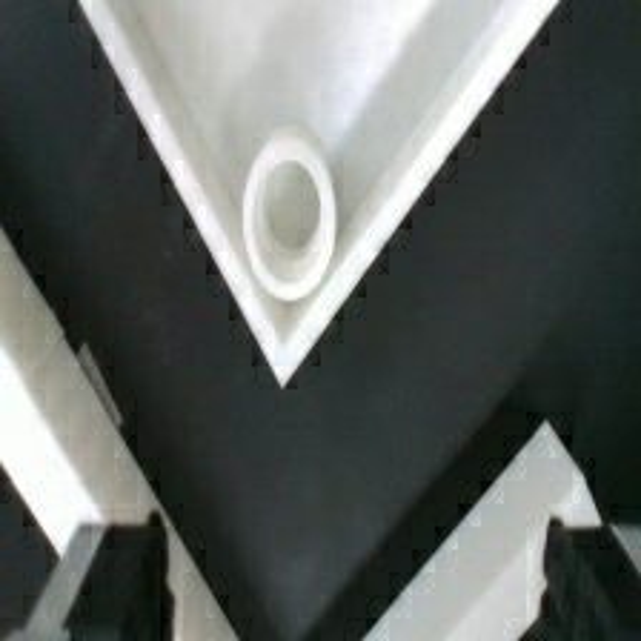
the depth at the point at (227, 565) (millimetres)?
270 millimetres
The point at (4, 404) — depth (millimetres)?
209 millimetres
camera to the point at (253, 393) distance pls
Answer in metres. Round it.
0.25 metres
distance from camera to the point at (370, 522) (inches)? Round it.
11 inches
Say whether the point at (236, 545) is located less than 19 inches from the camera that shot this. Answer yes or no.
Yes
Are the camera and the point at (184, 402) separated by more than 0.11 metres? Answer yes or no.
Yes
